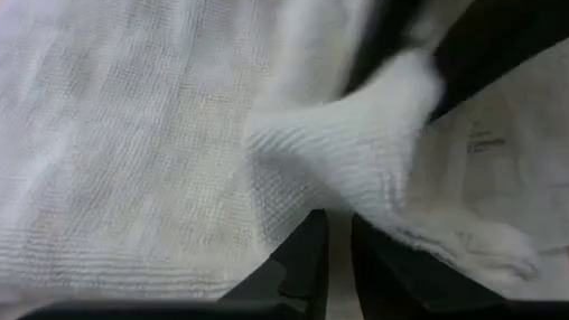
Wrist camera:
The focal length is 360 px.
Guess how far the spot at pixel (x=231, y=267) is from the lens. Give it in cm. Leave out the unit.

12.6

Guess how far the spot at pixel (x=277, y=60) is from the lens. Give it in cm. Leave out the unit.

16.2

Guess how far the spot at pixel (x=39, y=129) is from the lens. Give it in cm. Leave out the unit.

14.3

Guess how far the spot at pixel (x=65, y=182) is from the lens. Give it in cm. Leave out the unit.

13.3

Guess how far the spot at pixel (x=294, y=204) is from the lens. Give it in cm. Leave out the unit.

11.3

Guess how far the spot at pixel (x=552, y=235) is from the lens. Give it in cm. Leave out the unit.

14.2

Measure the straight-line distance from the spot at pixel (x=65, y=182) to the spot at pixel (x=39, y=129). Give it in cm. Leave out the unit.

2.7

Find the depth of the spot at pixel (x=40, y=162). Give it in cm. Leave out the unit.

13.7

